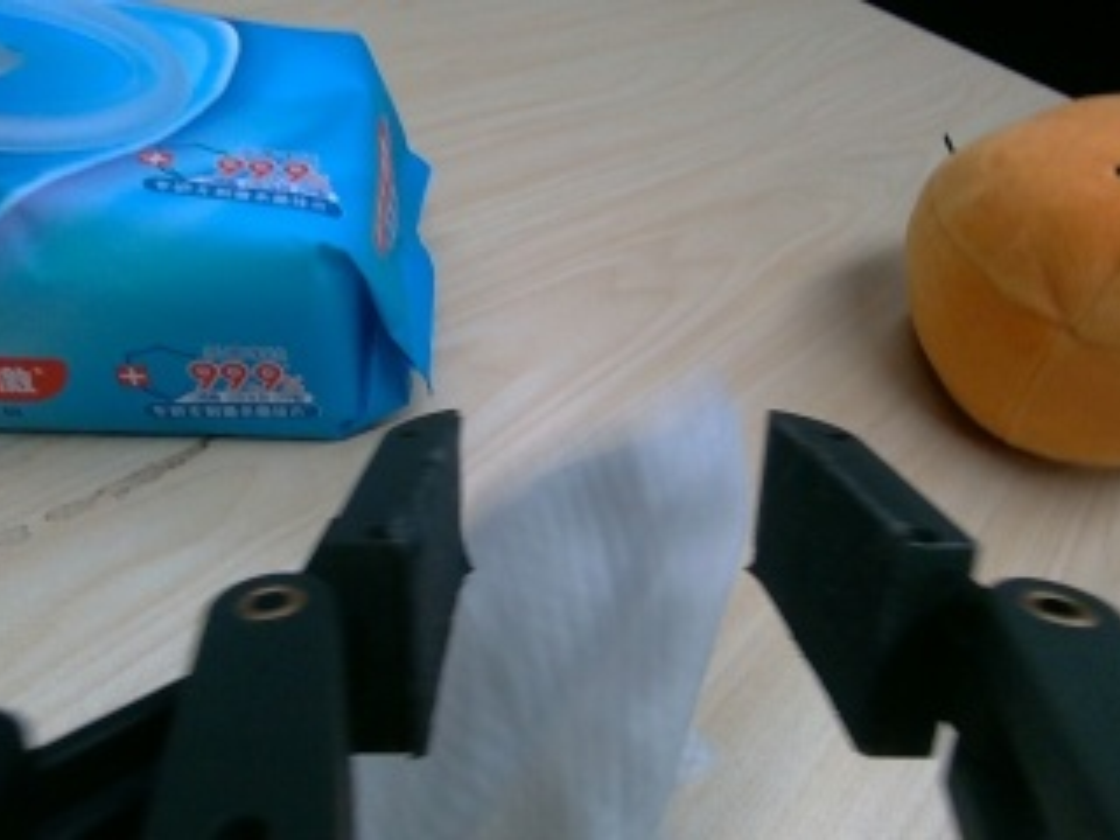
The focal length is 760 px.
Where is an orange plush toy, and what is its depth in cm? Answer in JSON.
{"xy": [1100, 229], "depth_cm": 20.3}
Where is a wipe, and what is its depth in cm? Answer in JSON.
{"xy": [603, 551], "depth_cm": 19.8}
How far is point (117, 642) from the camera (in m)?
0.159
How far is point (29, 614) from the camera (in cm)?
15.9
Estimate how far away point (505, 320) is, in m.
0.253
